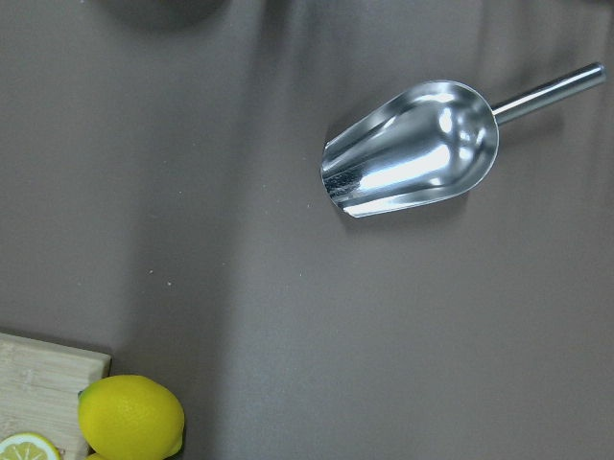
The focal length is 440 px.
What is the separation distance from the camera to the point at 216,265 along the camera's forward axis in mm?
401

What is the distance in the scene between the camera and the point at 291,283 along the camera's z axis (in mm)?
404

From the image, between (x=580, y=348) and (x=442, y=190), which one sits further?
(x=580, y=348)

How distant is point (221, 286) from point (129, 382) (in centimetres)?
10.8

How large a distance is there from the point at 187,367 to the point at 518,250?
0.32 metres

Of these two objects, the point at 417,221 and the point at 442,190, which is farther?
the point at 417,221

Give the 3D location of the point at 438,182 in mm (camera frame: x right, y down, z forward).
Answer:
(110, -39, 375)

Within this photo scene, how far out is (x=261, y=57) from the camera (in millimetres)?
398

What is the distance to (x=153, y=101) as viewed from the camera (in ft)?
1.30

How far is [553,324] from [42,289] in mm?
468

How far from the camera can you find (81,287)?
0.40m

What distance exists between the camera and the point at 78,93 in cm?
39.3

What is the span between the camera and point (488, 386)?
1.355ft

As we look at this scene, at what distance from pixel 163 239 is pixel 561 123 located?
37.9 centimetres

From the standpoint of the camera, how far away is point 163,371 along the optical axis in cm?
40.2

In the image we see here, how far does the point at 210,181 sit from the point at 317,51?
5.96 inches

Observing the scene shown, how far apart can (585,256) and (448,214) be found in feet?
0.45

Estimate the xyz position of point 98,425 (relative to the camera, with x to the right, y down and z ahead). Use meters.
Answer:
(-0.164, 0.155, 0.346)

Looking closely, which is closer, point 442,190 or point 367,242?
point 442,190

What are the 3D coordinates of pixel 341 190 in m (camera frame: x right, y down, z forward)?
(0.029, -0.034, 0.390)

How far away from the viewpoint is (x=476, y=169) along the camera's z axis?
0.37m
